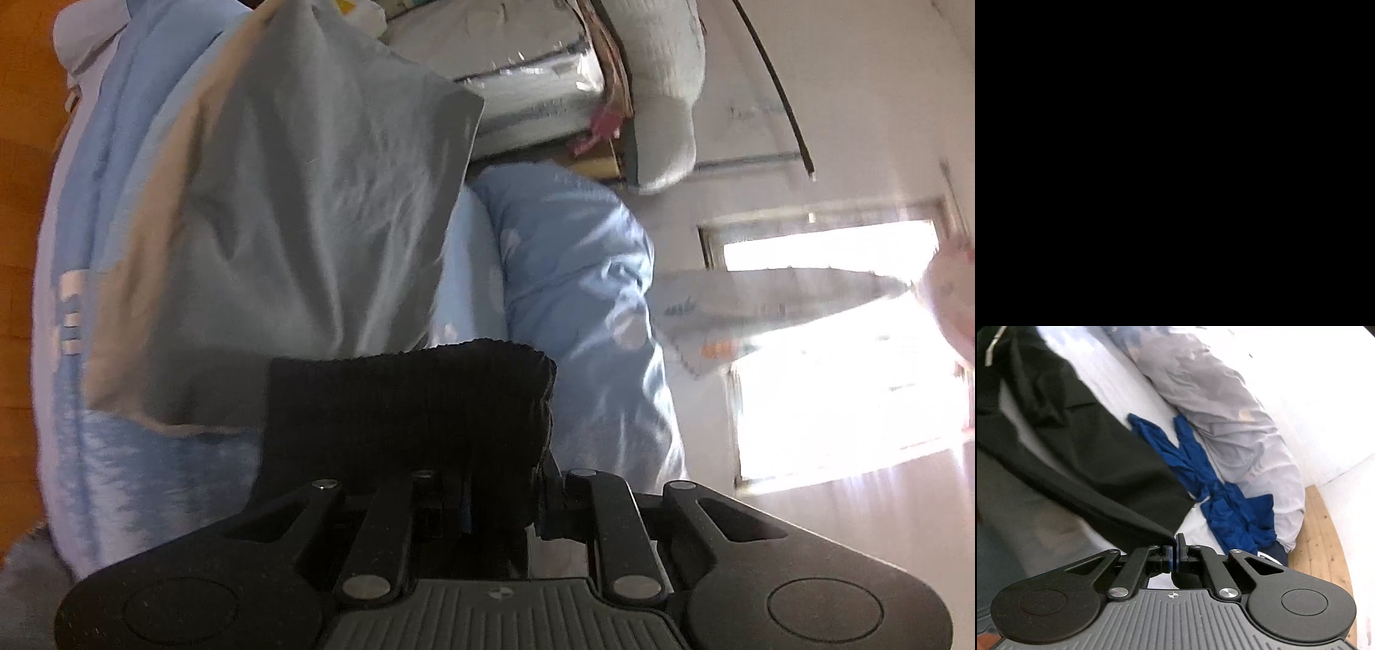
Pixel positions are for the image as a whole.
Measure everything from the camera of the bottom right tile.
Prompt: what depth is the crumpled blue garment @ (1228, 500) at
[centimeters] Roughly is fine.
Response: approx. 70cm

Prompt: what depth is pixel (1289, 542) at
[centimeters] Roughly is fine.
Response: approx. 74cm

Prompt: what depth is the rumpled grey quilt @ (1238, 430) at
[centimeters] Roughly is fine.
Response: approx. 76cm

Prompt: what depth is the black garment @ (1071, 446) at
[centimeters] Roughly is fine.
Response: approx. 32cm

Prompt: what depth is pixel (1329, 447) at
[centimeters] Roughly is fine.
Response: approx. 102cm

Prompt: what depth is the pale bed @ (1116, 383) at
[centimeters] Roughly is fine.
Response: approx. 55cm

